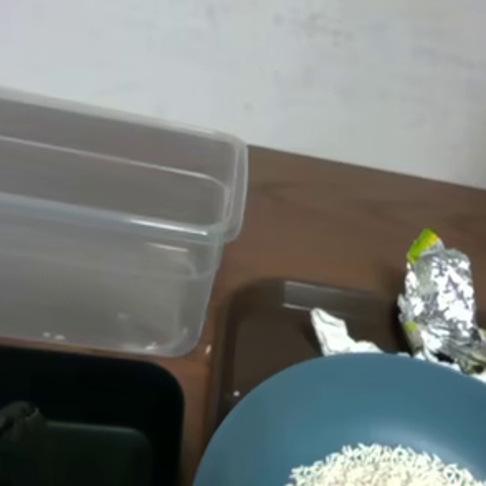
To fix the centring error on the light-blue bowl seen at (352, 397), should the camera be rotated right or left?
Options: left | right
right
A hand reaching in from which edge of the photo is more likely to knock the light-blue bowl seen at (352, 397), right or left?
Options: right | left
right
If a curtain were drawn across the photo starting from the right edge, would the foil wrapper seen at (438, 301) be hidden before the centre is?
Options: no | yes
yes
